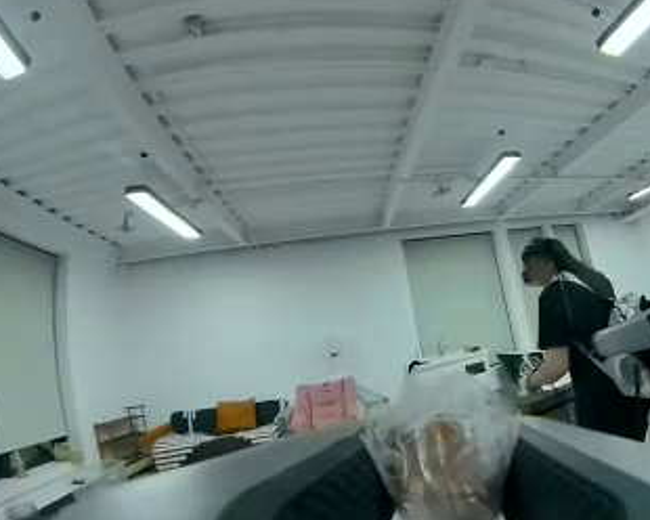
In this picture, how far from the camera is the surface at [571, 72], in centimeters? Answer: Somewhere near 179.9cm.
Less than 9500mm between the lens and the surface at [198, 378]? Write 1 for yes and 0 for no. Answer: 1
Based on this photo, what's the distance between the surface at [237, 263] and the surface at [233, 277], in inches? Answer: It comes to 8.4in.
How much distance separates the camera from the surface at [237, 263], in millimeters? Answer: The depth is 4788mm.
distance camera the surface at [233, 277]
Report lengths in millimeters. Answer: About 4735mm from the camera.
